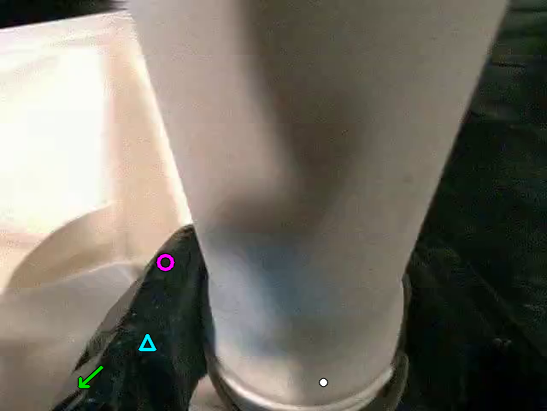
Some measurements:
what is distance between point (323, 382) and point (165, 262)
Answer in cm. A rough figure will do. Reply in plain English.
The distance of point (323, 382) from point (165, 262) is about 4 cm.

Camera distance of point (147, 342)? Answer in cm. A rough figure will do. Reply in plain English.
Relative to the camera, point (147, 342) sits at a depth of 6 cm.

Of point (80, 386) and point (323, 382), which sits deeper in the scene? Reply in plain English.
Of point (80, 386) and point (323, 382), the camera is farther from point (323, 382).

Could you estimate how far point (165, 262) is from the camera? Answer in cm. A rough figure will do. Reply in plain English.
Point (165, 262) is at a depth of 8 cm.

